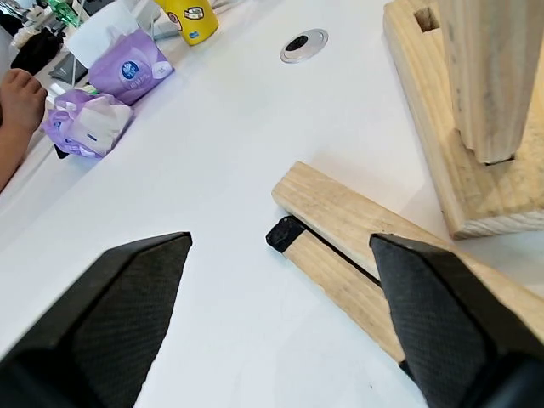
Q1. What's the camera depth reading for point 473,32 (centimeters)? Reply in plain English.
A1. About 9.1 centimeters.

Q2. From where this photo was taken, how far away is point 460,118 (centimeters)? Reply in plain English.
A2. Looks like 14.0 centimeters.

Q3. Tell me how far into the scene point 452,274 sits, measured from the camera. (Unit: centimeters) Reply in plain English.
A3. 6.1 centimeters or so.

Q4. is point 66,240 closer than 60 centimeters to the camera
A4. yes

Q5. How far is point 130,382 from where the picture was taken (centimeters)? Reply in plain English.
A5. 6.2 centimeters or so.

